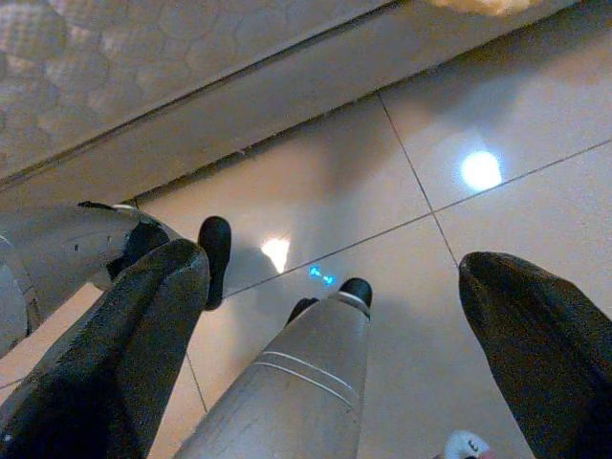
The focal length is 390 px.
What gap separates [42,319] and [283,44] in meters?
0.39

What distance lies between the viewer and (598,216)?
2.318ft

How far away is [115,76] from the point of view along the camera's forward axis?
431 mm

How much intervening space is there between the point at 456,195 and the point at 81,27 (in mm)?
623

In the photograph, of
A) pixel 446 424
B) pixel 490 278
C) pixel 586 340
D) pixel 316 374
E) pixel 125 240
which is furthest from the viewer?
pixel 446 424

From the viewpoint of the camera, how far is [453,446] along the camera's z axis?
26.54 inches

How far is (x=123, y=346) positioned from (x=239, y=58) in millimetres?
475

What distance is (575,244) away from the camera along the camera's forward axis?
0.71m

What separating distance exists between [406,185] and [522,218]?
0.22 metres

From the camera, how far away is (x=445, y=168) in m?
0.73

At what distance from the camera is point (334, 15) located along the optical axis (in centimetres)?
46.7

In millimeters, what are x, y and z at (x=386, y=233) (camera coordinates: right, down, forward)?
(152, 9, 730)

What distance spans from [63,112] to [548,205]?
0.78 metres

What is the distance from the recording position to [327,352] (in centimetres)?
22.3

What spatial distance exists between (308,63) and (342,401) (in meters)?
0.47

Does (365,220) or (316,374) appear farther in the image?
(365,220)

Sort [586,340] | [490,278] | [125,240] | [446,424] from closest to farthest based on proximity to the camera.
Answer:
[586,340], [490,278], [125,240], [446,424]

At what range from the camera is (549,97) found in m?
0.73

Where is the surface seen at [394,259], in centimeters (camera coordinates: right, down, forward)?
(16.6, 5.7, 72.5)

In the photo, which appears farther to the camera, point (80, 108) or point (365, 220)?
point (365, 220)

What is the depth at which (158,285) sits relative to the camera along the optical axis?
7.5cm

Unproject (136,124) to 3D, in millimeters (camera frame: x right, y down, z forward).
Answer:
(-230, -142, 529)
